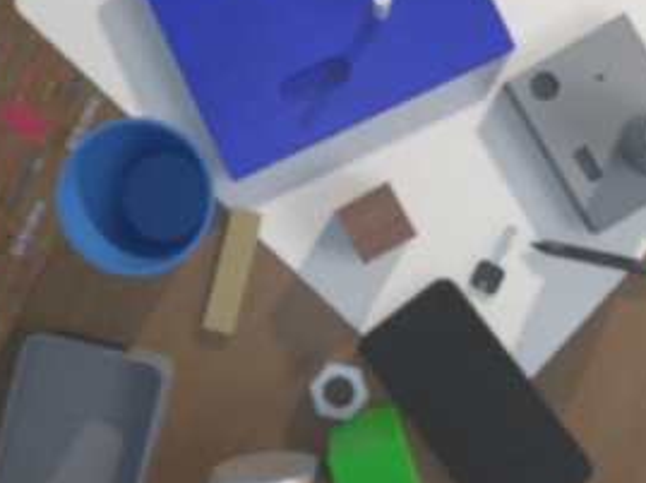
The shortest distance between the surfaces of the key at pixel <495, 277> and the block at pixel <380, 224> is 4.5 centimeters.
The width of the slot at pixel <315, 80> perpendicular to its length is 1.8 centimeters.
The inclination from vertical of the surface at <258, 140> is 90°.
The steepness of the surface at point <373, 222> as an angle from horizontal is 0°.
